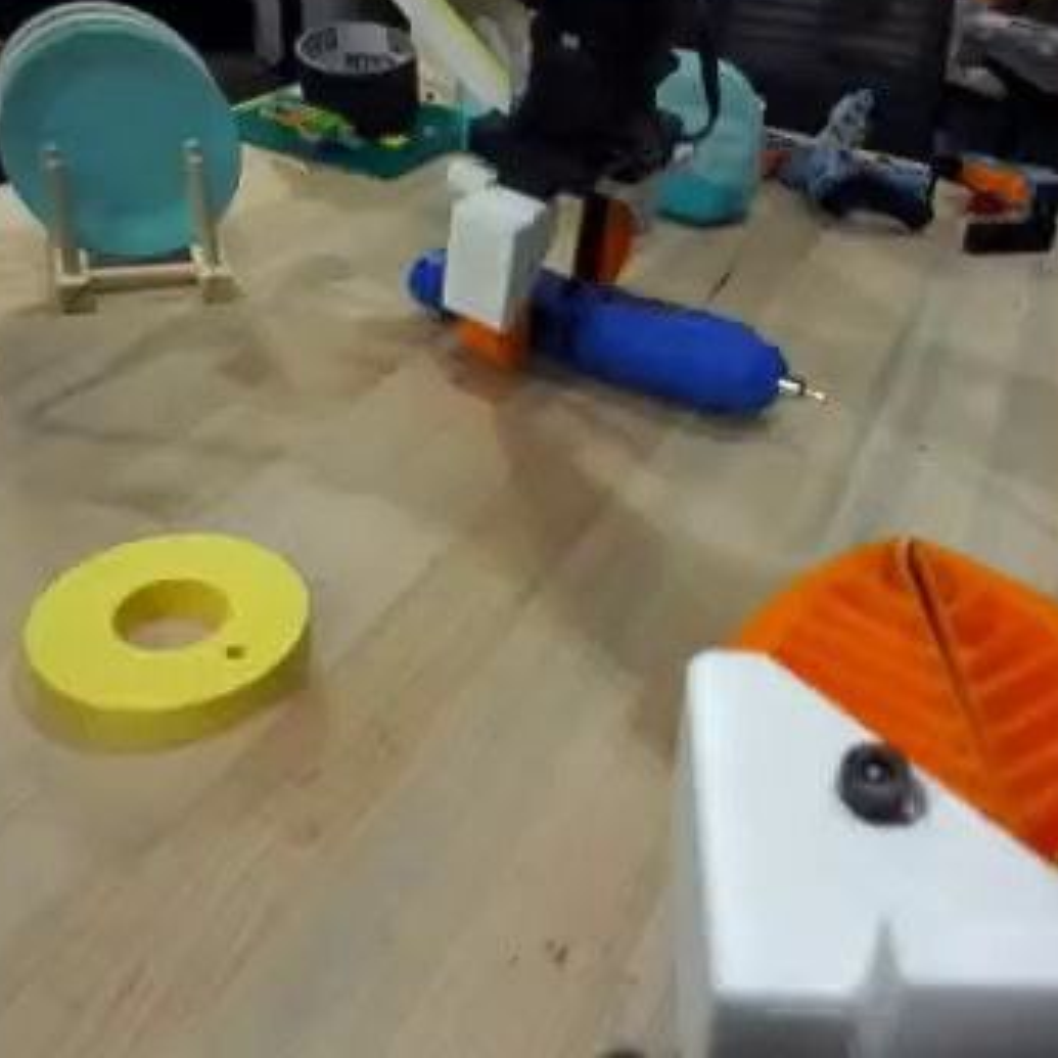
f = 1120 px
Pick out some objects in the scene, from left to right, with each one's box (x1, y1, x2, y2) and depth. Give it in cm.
1. yellow ring: [25, 534, 310, 748]; 34.7 cm
2. green tray: [236, 86, 466, 181]; 78.1 cm
3. tape roll: [294, 21, 420, 138]; 78.1 cm

